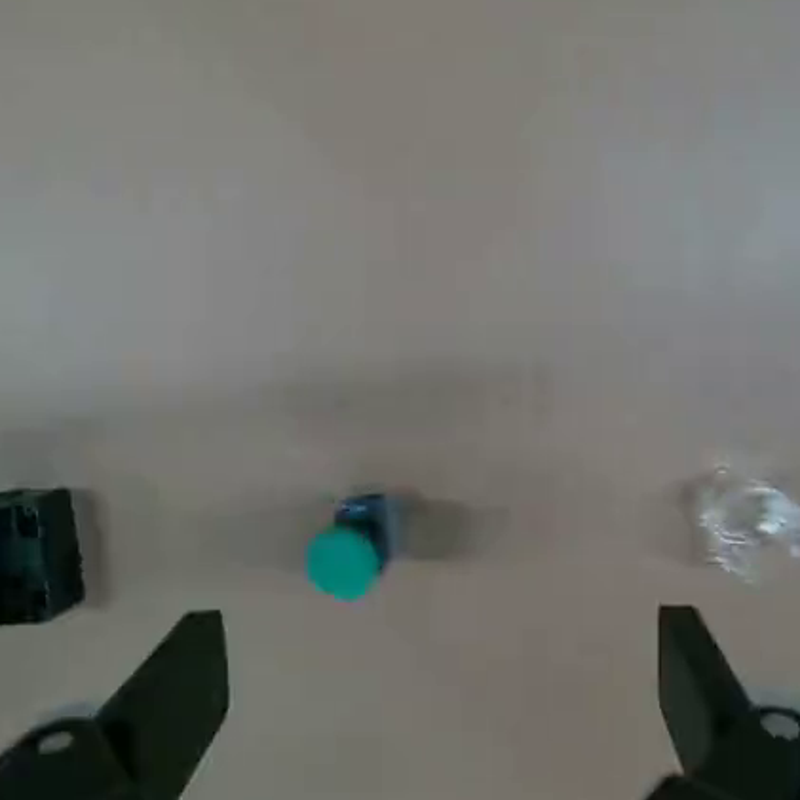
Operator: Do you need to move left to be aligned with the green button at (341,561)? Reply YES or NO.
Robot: YES
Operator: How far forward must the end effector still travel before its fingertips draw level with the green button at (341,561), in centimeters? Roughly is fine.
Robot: 21 cm
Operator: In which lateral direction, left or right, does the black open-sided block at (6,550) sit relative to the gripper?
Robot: left
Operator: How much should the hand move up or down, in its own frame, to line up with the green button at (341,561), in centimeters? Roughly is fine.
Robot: 8 cm down
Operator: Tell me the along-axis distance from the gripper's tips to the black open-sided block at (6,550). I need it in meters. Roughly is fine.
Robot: 0.28 m
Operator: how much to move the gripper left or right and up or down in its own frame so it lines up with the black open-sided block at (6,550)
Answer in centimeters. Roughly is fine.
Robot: 29 cm to the left / 10 cm down
